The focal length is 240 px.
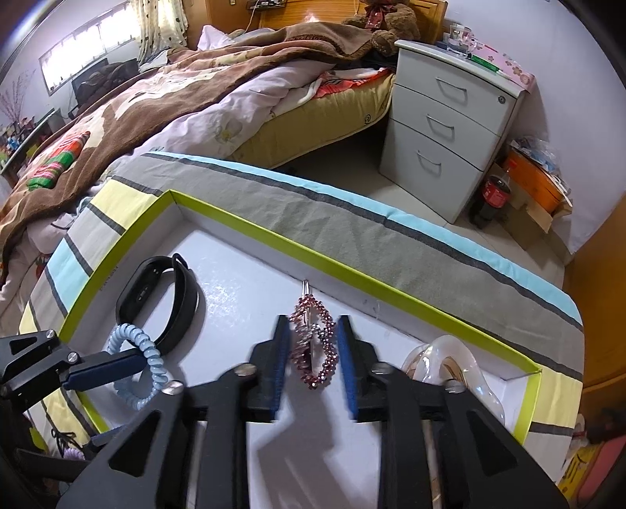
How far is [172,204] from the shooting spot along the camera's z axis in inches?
6.21

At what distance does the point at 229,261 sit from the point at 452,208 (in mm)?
860

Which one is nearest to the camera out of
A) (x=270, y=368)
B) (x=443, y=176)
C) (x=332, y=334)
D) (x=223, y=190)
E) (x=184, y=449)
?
(x=184, y=449)

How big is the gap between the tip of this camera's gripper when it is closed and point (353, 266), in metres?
0.049

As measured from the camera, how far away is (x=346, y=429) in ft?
0.338

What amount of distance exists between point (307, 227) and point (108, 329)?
16.9cm

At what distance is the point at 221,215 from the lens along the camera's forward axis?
5.52 inches

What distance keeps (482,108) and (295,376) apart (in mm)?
757

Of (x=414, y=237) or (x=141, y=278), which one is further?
(x=414, y=237)

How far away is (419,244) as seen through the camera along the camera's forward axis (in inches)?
6.26

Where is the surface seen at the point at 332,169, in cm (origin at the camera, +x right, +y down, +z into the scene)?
(8.9, -39.0, 95.1)

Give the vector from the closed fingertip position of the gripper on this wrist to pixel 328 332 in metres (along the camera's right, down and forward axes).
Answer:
(0.008, 0.001, -0.002)

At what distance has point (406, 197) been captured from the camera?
0.881 m

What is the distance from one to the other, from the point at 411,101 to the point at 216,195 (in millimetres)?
744

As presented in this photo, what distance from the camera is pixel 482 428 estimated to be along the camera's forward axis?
0.045 m

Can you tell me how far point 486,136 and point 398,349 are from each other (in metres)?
0.713

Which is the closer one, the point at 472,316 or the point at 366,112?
the point at 472,316

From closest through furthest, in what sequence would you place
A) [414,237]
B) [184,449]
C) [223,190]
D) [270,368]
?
[184,449] → [270,368] → [414,237] → [223,190]

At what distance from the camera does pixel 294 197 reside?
183mm

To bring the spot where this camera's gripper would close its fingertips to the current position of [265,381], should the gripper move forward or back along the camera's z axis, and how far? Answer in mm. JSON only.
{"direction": "back", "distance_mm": 54}

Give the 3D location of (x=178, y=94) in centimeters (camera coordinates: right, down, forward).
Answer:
(-41.0, -52.3, 52.6)

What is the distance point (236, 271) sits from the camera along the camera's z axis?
150 mm

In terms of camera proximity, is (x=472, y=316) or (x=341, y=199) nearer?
(x=472, y=316)

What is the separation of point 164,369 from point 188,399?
0.184ft

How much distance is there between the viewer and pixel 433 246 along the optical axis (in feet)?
0.519

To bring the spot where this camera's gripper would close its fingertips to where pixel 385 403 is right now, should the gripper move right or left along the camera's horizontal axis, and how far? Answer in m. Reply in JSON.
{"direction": "right", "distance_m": 0.022}

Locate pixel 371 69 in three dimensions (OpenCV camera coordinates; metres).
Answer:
(0.214, -0.681, 0.629)
